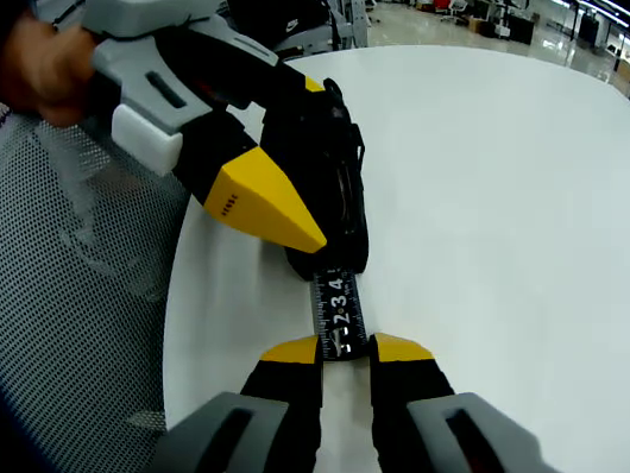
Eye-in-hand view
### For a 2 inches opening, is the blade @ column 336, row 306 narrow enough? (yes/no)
yes

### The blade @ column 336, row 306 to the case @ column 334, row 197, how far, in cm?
They're about 5.3 centimeters apart.

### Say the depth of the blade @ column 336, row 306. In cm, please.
The blade @ column 336, row 306 sits about 11.9 centimeters away.

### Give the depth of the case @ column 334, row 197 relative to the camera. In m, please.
It's roughly 0.109 meters from the lens.

